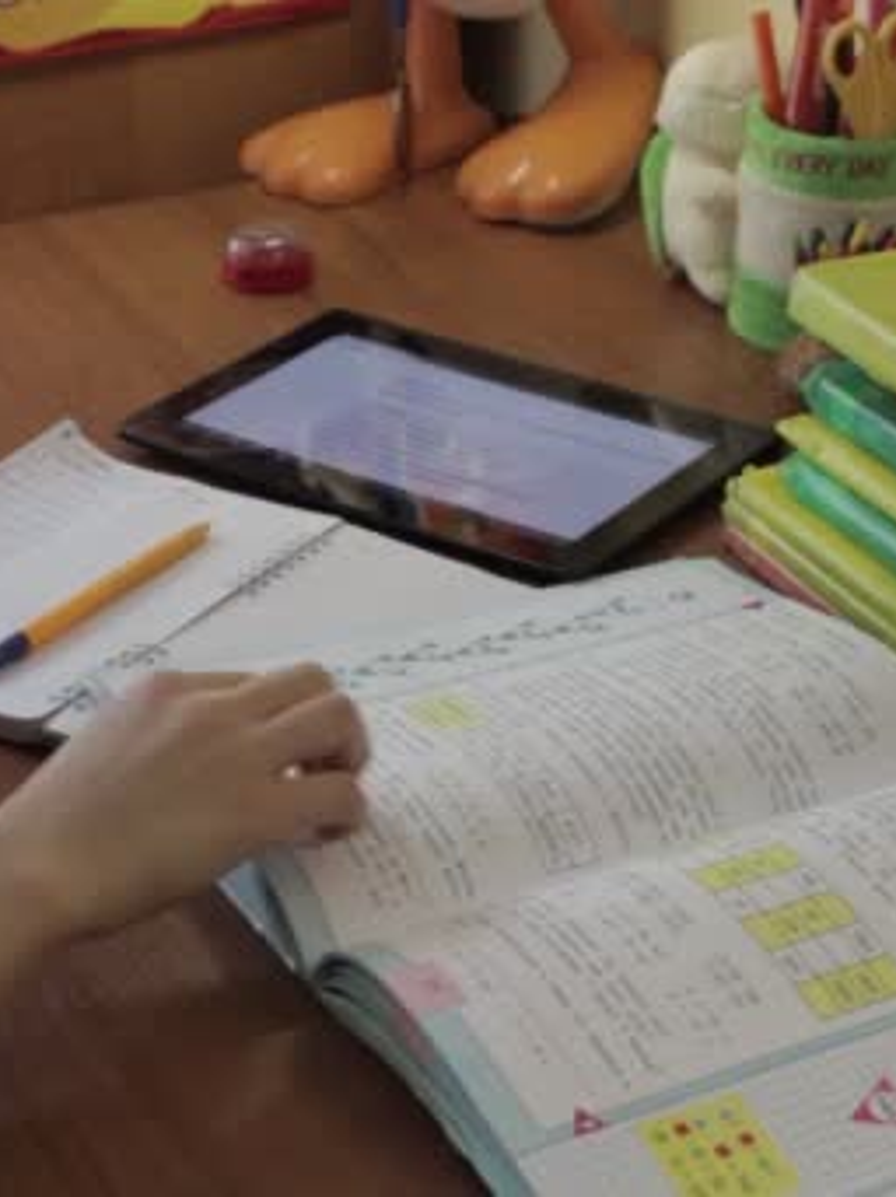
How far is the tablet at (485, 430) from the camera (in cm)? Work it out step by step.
Endpoints: (123, 426), (770, 446)
Physical size ≈ 29.4 cm
Apparent size = √((770 − 123)² + (446 − 426)²) = 647 px
Focal length ≈ 2450 px
Distance = focal length × physical size / apparent size = 2450 × 29.4 / 647 = 111.3 cm
